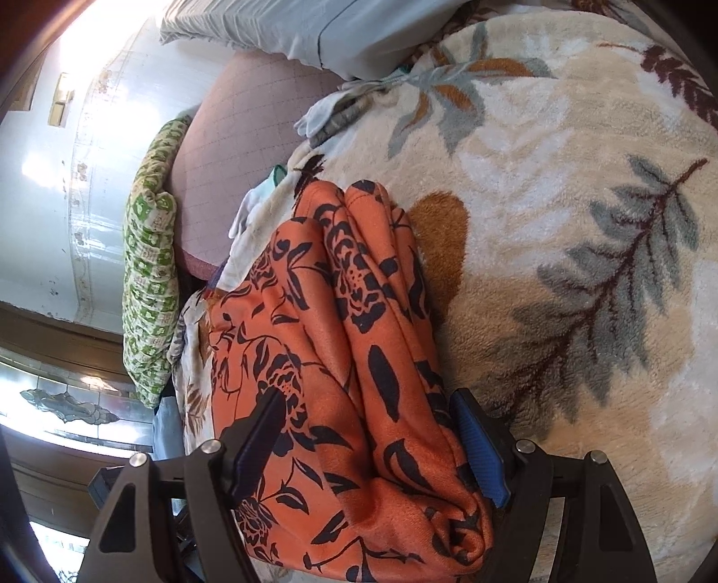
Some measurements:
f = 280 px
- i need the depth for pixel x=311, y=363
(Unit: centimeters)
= 13.2
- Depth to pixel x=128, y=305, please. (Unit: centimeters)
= 47.4
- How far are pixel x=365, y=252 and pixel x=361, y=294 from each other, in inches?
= 1.0
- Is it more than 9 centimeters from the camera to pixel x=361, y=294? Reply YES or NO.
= YES
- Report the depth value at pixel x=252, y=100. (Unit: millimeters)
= 276
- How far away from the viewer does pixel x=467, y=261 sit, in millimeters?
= 139
